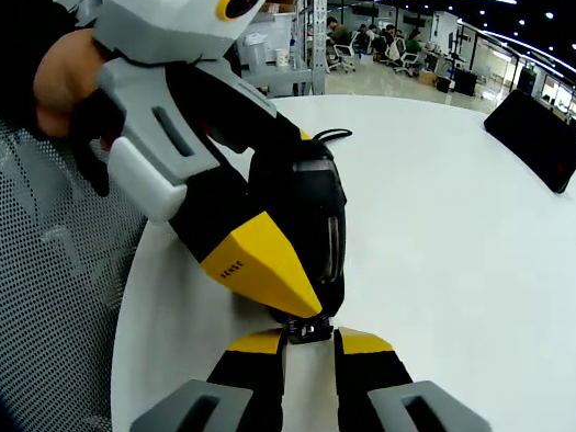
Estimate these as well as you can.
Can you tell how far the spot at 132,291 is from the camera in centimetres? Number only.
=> 15.0
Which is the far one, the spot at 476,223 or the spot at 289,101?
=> spot at 289,101
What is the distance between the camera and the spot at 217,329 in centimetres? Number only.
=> 13.1
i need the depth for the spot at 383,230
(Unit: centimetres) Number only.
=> 17.6
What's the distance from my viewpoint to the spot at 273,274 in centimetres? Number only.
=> 8.3
